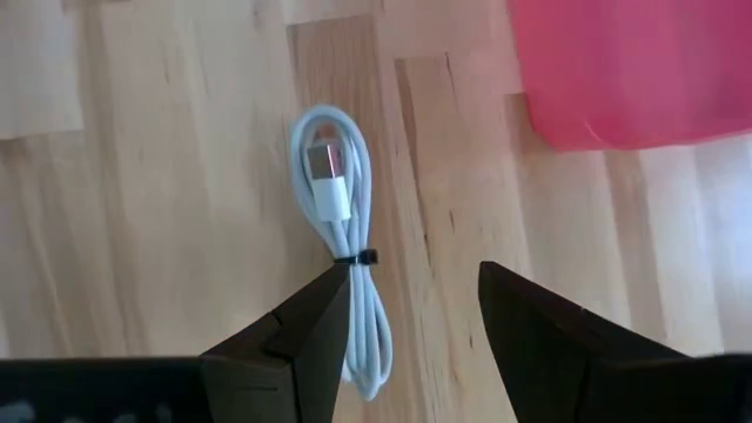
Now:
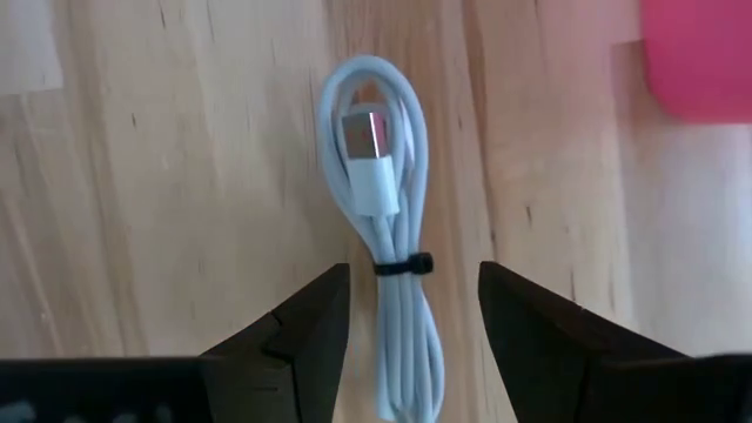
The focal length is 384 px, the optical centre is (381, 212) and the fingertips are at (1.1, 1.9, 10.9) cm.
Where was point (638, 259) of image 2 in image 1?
[536, 252]
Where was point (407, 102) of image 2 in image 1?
[354, 138]
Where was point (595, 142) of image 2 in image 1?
[497, 165]
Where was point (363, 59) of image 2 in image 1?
[322, 107]
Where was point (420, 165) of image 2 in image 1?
[365, 182]
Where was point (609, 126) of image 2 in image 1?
[506, 152]
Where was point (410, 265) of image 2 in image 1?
[360, 258]
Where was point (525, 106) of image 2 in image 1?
[445, 138]
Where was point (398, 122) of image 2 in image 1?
[349, 152]
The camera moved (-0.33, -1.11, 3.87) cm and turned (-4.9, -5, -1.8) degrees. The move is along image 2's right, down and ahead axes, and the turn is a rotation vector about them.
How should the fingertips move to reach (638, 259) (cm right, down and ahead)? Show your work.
In image 1: (536, 252)
Lens distortion: small
Corrected for the turn = (536, 252) rotated by (4.9, 5, 1.8) degrees = (575, 225)
Parallax in x = 575 − 638 = -63 px
Pixels from centre = 575 − 381 = 194 px
Depth = (focal length × move right − pixels from centre × move ahead) / parallax = (384 × (-0.33) − 194 × 3.87) / (-63) = (-126.72 − 750.78) / (-63) = -877.5 / (-63) = 13.9 cm
Right of the camera = (x − centre x) × depth / focal length = (638 − 381) × 13.9 / 384 = 9.3 cm
Down from the camera = (y − centre y) × depth / focal length = (259 − 212) × 13.9 / 384 = 1.7 cm
From the fingertips = (right, down, depth) − fingertips = (9.3, 1.7, 13.9) − (1.1, 1.9, 10.9) = (8.2, -0.2, 3.0) cm
Between the fingers? no
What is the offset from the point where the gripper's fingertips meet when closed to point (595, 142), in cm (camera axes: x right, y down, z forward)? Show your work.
In image 1: (497, 165)
Lens distortion: small
Corrected for the turn = (497, 165) rotated by (4.9, 5, 1.8) degrees = (539, 134)
Parallax in x = 539 − 595 = -56 px
Pixels from centre = 539 − 381 = 158 px
Depth = (focal length × move right − pixels from centre × move ahead) / parallax = (384 × (-0.33) − 158 × 3.87) / (-56) = (-126.72 − 611.46) / (-56) = -738.18 / (-56) = 13.2 cm
Right of the camera = (x − centre x) × depth / focal length = (595 − 381) × 13.2 / 384 = 7.4 cm
Down from the camera = (y − centre y) × depth / focal length = (142 − 212) × 13.2 / 384 = -2.4 cm
From the fingertips = (right, down, depth) − fingertips = (7.4, -2.4, 13.2) − (1.1, 1.9, 10.9) = (6.3, -4.3, 2.3) cm
Between the fingers? no
